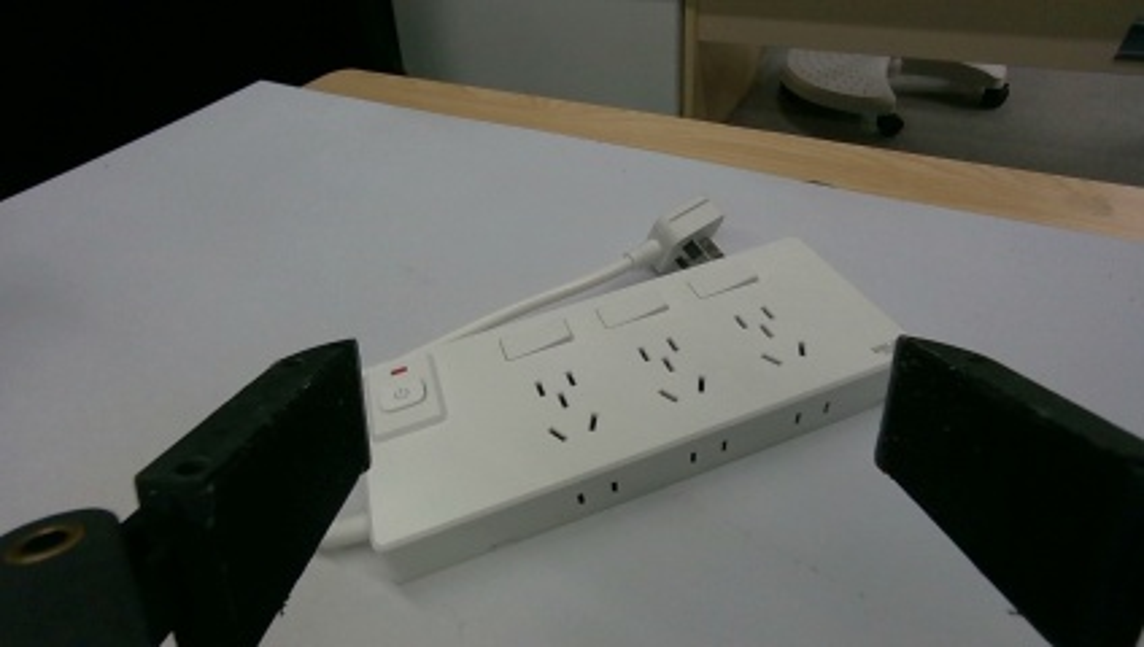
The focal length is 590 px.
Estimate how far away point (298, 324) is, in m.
0.312
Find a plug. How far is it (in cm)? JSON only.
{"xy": [683, 227], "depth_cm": 28.4}
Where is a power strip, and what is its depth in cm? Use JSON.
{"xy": [581, 405], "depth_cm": 22.0}
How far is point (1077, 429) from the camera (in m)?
0.065
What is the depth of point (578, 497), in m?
0.207
